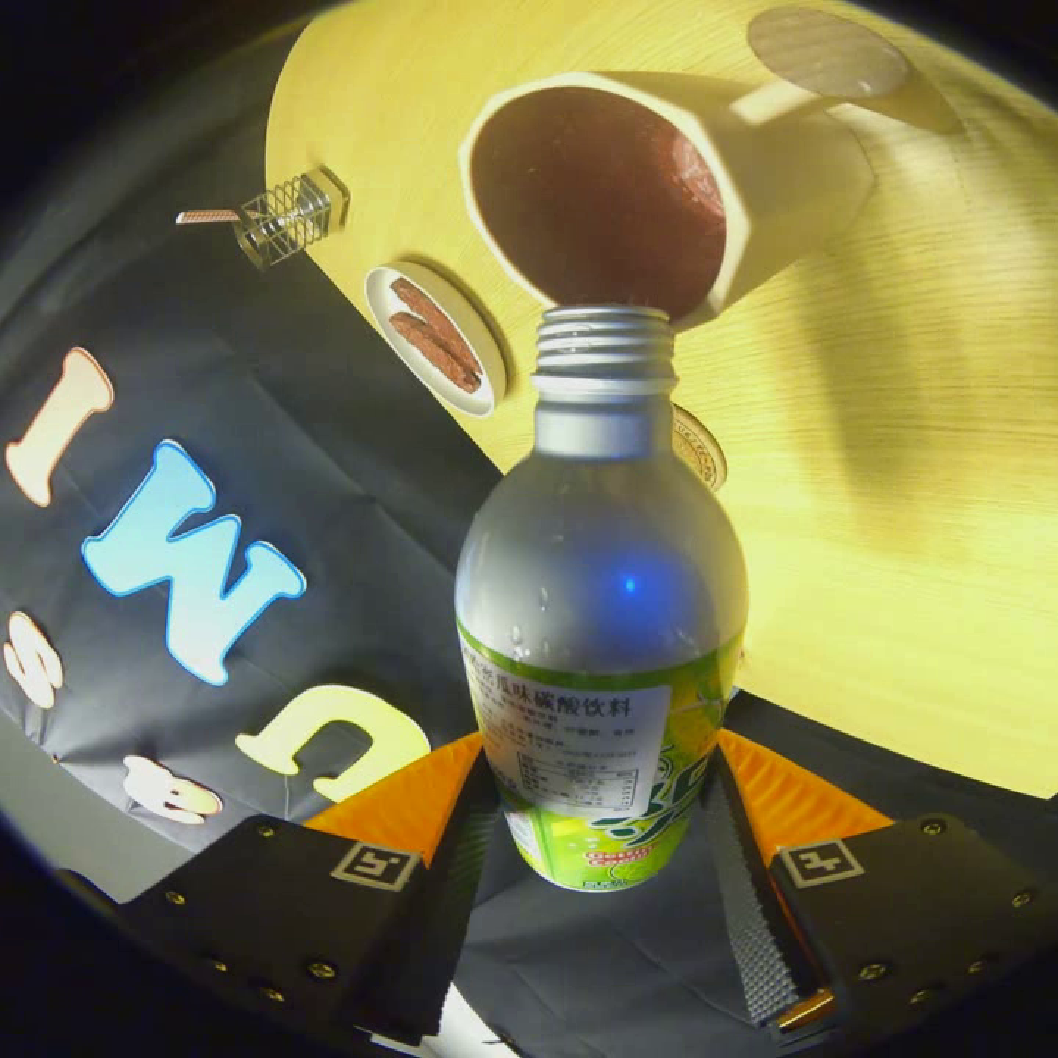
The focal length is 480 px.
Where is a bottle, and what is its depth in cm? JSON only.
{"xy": [604, 600], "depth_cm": 7.7}
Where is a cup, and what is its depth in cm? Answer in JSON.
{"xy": [656, 232], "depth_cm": 13.3}
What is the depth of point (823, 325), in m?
0.186
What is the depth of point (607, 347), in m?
0.077
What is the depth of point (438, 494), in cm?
69.7
